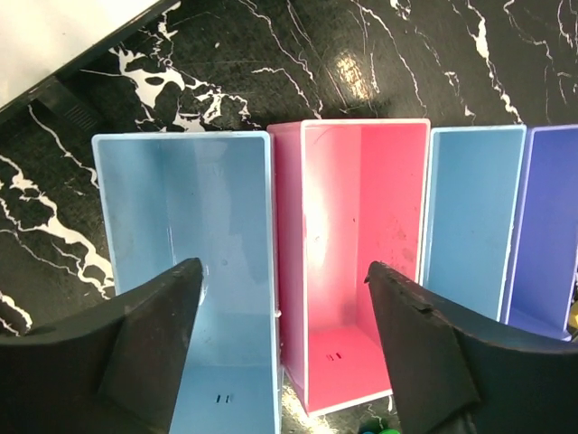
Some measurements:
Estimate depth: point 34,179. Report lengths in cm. 19.7 centimetres.
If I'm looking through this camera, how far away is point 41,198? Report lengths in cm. 20.0 centimetres.
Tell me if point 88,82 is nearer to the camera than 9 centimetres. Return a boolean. False
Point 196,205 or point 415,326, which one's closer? Point 415,326.
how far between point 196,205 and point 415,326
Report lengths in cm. 16.7 centimetres.
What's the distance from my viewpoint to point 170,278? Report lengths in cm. 11.6 centimetres.
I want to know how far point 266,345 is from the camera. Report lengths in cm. 26.3 centimetres.
